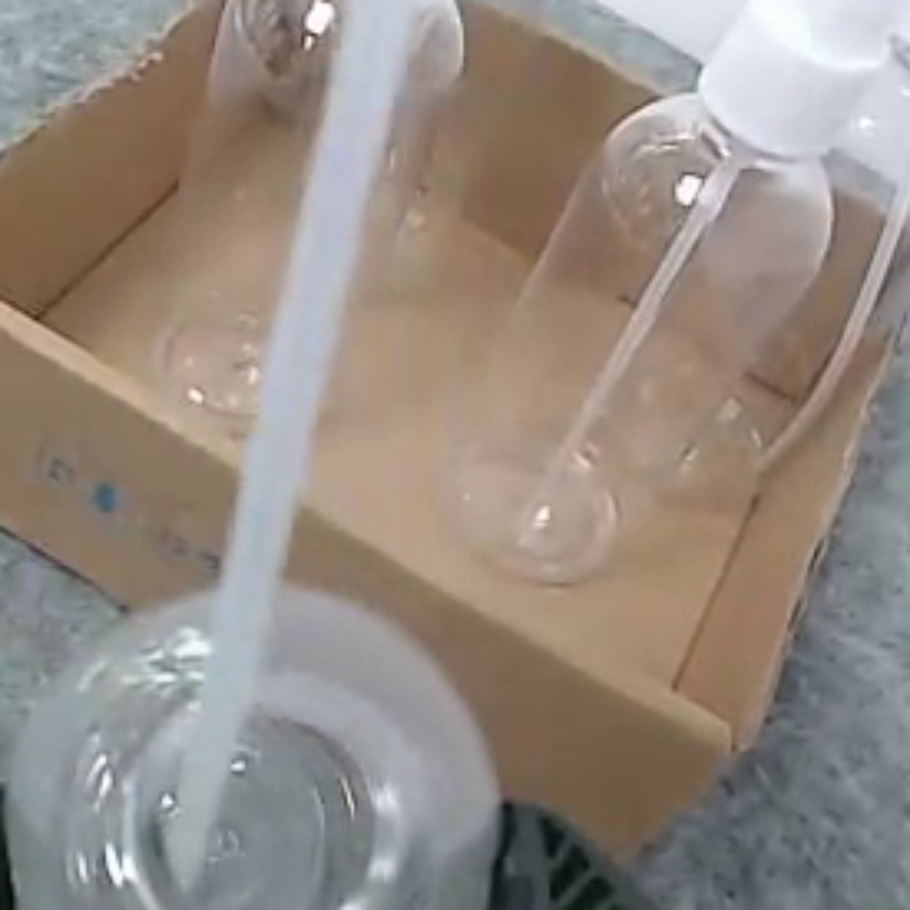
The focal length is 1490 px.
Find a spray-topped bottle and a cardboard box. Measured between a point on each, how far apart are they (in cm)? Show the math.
Spray-topped bottle: pixel (699, 216), depth: about 24.6 cm
Cardboard box: pixel (617, 686), depth: about 22.6 cm
Gap in the image plane: about 7.8 cm
Depth gap = 24.6 - 22.6 = 2.0 cm
Total distance = sqrt(gap in the image plane^2 + depth gap^2) = sqrt(7.8^2 + 2.0^2) = 8.1 cm
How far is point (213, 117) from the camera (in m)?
0.273
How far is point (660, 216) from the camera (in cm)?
24.8
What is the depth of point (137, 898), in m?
0.122
